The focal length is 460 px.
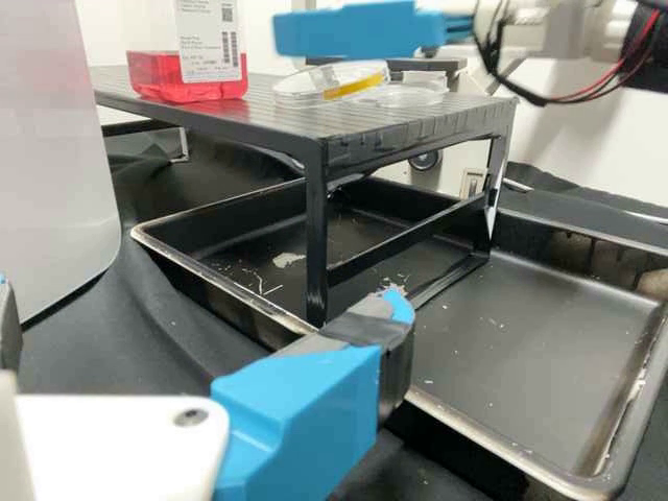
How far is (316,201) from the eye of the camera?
24.9cm

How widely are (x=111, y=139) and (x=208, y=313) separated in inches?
20.46

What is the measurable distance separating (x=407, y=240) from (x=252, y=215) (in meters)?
0.20

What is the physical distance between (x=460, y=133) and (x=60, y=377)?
0.993 ft

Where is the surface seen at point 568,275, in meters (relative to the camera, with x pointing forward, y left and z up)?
(0.414, -0.208, -0.020)

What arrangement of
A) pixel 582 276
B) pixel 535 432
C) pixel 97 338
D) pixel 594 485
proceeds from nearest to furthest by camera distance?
pixel 594 485 → pixel 535 432 → pixel 97 338 → pixel 582 276

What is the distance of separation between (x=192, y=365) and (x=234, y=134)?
0.14 m

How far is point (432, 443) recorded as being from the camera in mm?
220

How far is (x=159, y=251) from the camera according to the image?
1.184ft

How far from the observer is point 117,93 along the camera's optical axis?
375 mm

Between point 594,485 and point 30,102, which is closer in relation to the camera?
point 594,485

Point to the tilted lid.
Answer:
(329, 80)

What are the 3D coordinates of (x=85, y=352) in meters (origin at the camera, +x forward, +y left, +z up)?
(0.306, 0.160, -0.065)

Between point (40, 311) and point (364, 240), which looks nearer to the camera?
point (40, 311)

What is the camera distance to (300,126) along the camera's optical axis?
261mm

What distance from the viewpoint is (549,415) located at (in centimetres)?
27.0

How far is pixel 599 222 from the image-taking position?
0.54m

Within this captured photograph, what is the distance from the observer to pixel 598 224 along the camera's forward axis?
0.53 metres
